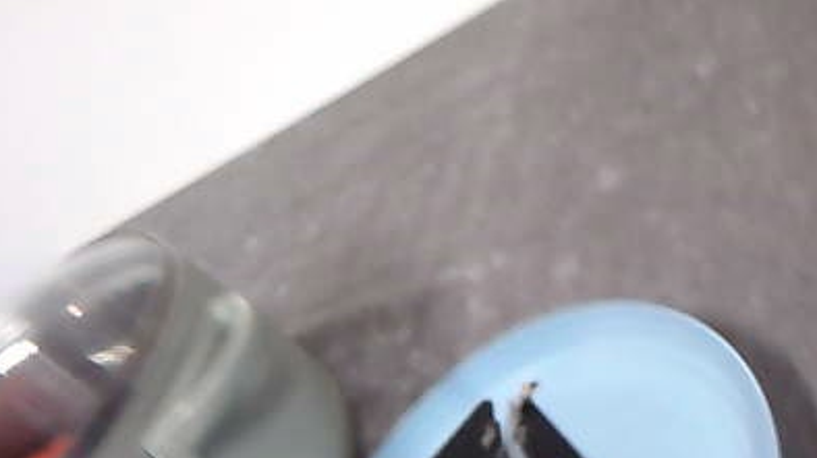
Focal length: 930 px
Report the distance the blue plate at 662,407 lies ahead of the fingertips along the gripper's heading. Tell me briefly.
About 20.3 cm along the axis.
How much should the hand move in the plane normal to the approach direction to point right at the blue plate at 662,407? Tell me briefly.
Move 6.2 cm right and 12.0 cm down.
